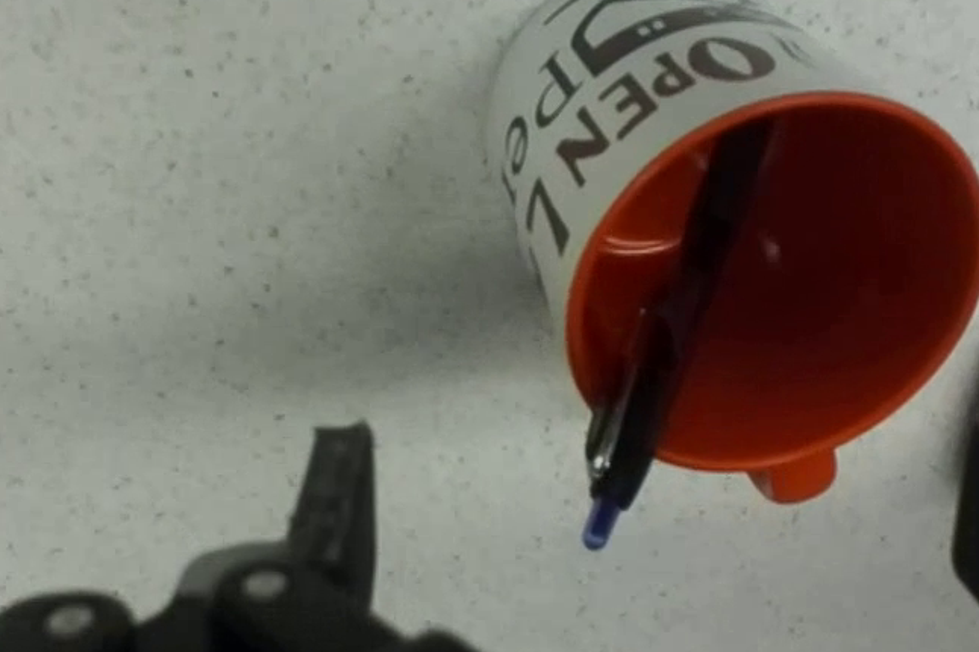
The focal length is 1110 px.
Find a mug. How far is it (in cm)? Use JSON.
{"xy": [647, 65], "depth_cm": 21.9}
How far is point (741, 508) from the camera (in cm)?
37.3
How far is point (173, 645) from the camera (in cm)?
11.4
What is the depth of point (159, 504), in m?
0.34
